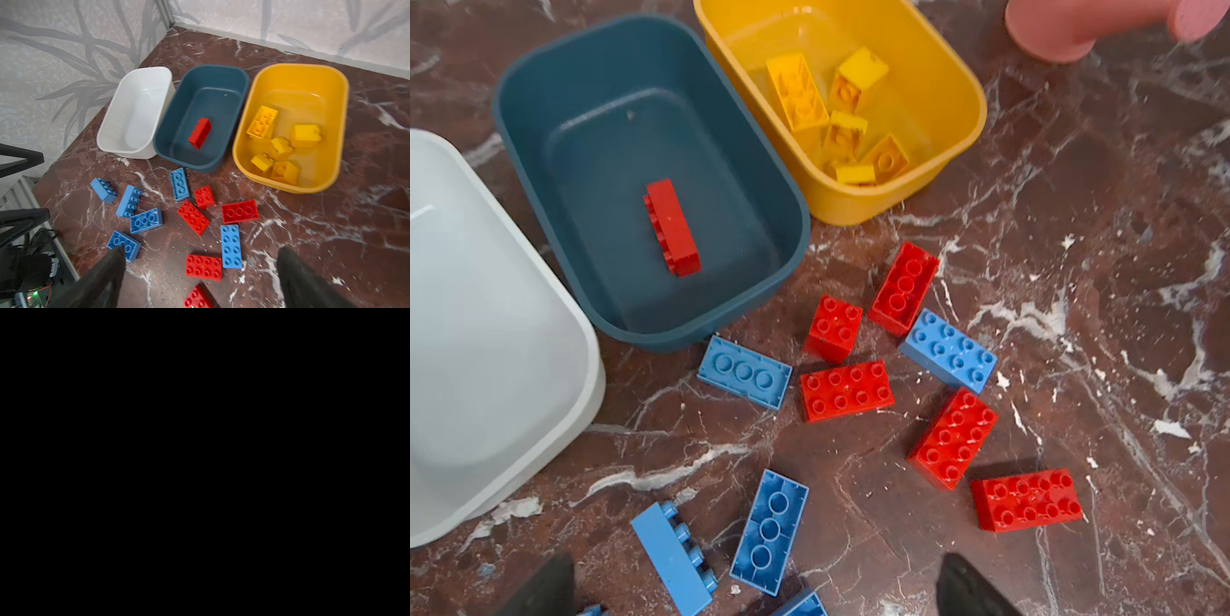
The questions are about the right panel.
Compared with the jaws, is the yellow bricks at (798, 90) on the left or the right?
A: left
B: right
B
What's the hand-relative offset to the teal tub at (604, 109)?
A: left: 12.8 centimetres; down: 7.6 centimetres; forward: 37.2 centimetres
B: left: 12.8 centimetres; up: 7.6 centimetres; forward: 37.2 centimetres
C: right: 12.8 centimetres; down: 7.6 centimetres; forward: 37.2 centimetres
D: right: 12.8 centimetres; up: 7.6 centimetres; forward: 37.2 centimetres
B
How should I move, left or right, to get my gripper in line with the yellow tub at (945, 74)?
A: left
B: right
B
Looking down the gripper's axis, how far ahead of the tips is the yellow tub at (945, 74)?
A: 35.0 centimetres
B: 112.3 centimetres
C: 201.1 centimetres
D: 62.7 centimetres
A
how much further forward from the gripper tips to the yellow bricks at (798, 90)
A: 23.3 centimetres
B: 33.0 centimetres
C: 46.6 centimetres
D: 65.9 centimetres
B
